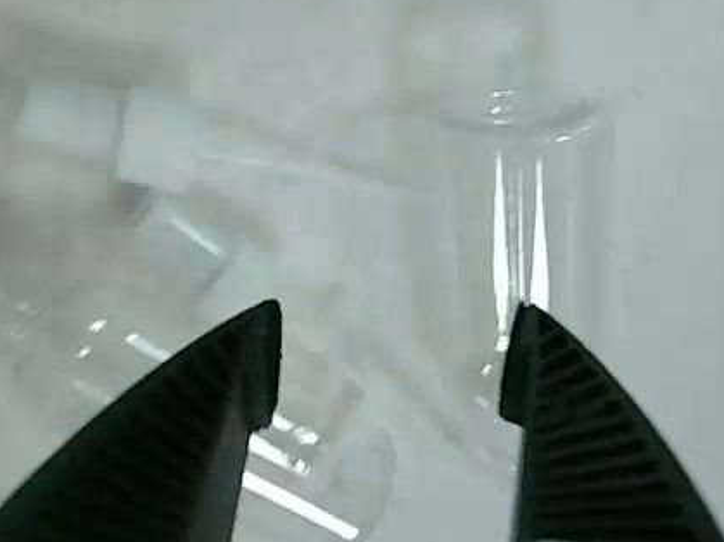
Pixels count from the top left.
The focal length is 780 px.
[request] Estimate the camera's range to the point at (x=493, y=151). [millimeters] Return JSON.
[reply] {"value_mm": 202}
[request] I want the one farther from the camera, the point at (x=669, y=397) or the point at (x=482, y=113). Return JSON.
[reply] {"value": "point at (x=669, y=397)"}
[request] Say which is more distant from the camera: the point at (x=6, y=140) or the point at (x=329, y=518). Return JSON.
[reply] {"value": "point at (x=329, y=518)"}
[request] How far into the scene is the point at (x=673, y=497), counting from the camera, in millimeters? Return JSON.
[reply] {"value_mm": 94}
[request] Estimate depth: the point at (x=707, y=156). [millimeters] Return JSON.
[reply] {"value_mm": 209}
